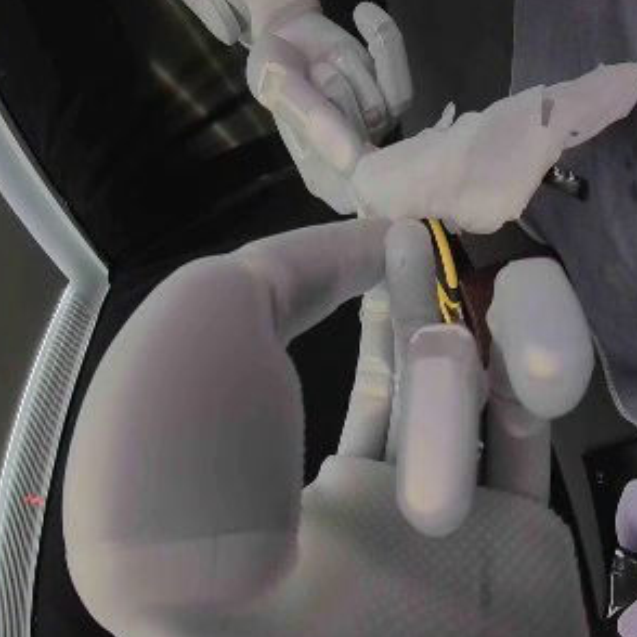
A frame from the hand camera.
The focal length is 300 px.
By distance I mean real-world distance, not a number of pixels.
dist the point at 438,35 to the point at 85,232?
~1537 millimetres
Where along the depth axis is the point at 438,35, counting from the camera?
The point at 438,35 sits about 329 millimetres away.
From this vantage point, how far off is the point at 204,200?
Approximately 1139 millimetres.
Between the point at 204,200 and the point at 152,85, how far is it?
My estimate is 434 millimetres.
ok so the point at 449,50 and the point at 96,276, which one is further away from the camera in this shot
My answer is the point at 96,276.
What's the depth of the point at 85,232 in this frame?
Roughly 1144 millimetres.
